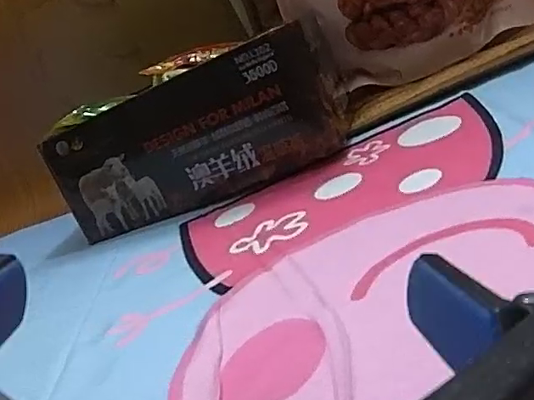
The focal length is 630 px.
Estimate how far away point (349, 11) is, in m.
0.47
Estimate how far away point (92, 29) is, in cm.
57.7
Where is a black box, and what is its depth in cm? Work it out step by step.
Pixel: (260, 113)
Endpoints: (171, 77), (228, 198)
Apparent size = √((228 - 171)² + (198 - 77)²) = 134 px
True size ≈ 8.6 cm
Distance from the camera = focal length · true size / apparent size = 630 · 8.6 / 134 = 40.4 cm
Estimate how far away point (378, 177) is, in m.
0.33
